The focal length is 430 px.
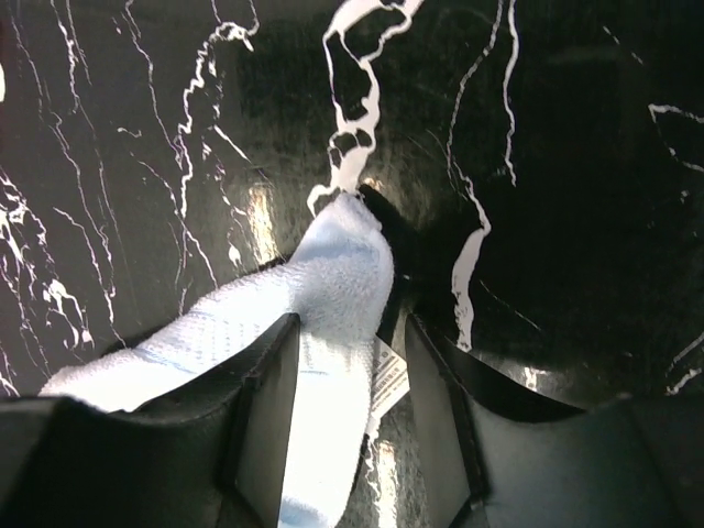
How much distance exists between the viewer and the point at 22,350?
0.917 feet

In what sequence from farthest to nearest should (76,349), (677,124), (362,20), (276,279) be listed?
(76,349)
(276,279)
(362,20)
(677,124)

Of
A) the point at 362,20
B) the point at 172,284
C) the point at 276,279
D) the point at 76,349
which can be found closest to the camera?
the point at 362,20

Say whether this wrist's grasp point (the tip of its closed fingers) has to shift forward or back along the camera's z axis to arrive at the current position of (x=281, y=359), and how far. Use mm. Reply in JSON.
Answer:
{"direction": "back", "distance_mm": 35}

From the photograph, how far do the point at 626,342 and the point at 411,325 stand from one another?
2.47 inches

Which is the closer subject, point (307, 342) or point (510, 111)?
point (510, 111)

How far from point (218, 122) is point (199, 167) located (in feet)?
0.07

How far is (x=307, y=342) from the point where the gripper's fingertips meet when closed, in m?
0.02

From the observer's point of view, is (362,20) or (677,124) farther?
(362,20)

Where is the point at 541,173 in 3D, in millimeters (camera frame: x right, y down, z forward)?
(52, -27, 119)

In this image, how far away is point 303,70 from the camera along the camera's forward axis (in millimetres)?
138

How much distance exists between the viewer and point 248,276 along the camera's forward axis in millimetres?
167

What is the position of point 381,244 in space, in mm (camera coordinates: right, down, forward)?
(8, -8, 141)

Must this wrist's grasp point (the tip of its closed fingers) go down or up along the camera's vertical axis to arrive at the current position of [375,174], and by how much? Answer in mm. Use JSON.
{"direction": "up", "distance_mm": 50}

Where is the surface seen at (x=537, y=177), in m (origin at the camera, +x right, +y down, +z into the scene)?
(0.051, -0.026, 0.120)

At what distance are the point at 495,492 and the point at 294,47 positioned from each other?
133mm

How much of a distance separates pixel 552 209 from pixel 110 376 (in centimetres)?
19.6

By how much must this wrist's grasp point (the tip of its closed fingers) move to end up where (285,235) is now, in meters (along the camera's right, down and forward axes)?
(-0.025, -0.032, 0.013)

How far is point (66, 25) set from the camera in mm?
172

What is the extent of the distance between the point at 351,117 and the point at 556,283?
8.1 cm

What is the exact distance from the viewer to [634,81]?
10.4 cm

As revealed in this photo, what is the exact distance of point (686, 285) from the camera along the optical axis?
0.11m

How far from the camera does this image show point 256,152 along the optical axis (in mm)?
155

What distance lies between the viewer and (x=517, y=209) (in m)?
0.12

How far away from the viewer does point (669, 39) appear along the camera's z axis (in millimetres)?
99

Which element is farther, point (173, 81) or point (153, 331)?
point (153, 331)

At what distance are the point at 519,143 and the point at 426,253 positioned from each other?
0.04m
